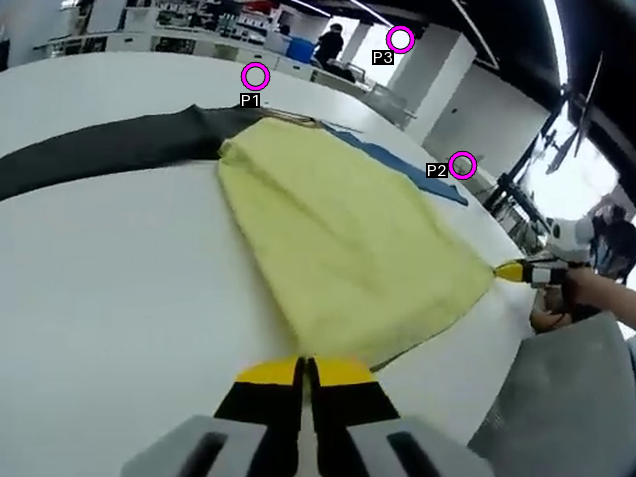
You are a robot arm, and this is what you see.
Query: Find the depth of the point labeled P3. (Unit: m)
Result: 4.192
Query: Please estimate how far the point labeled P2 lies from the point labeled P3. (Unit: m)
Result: 4.243
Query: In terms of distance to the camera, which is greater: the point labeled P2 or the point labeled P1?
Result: point labeled P2
